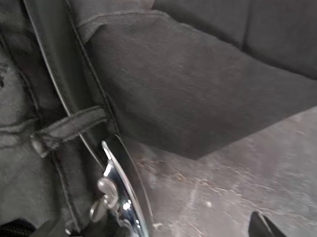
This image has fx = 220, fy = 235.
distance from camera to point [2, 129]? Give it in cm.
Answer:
11.9 centimeters
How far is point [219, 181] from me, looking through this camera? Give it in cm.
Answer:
20.3 centimeters
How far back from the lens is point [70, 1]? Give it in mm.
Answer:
164 millimeters
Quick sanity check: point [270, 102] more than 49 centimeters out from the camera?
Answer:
no
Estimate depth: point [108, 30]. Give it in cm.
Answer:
18.0 centimeters
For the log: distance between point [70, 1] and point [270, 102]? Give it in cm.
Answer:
19.0 centimeters
